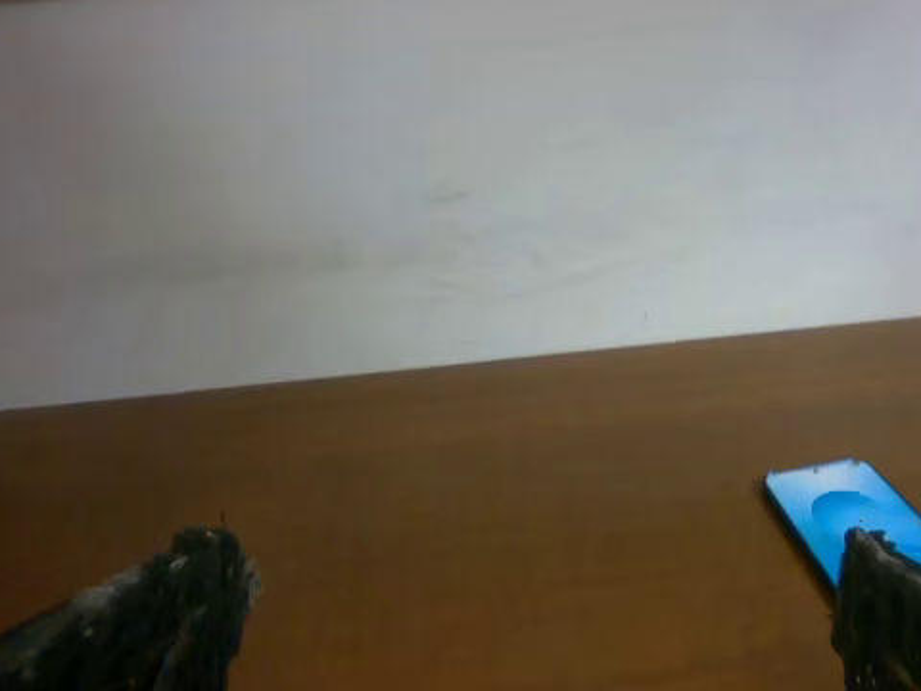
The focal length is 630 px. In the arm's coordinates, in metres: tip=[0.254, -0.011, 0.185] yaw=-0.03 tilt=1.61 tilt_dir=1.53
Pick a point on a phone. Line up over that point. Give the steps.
Phone: pixel (835, 498)
Where the gripper would land: below the image
Offset right in the image ≈ 0.159 m
Offset up in the image ≈ 0.247 m
Image right, in the arm's axes = (cos(yaw), sin(yaw)) = (cos(-0.03), sin(-0.03)) = (1.000, -0.030)
Image up, in the arm's axes = (-sin(yaw), cos(yaw)) = (0.030, 1.000)
Move = offset right × image right + offset up × image up = 0.159 × (1.000, -0.030) + 0.247 × (0.030, 1.000) = (0.166, 0.242) m
Goal = tip + move = (0.254, -0.011) + (0.166, 0.242) = (0.420, 0.231) m
Distance to move = √(0.166² + 0.242²) = 0.293 m
Already lined up (within 0.02 m)? 0.293 ≥ 0.02, so no
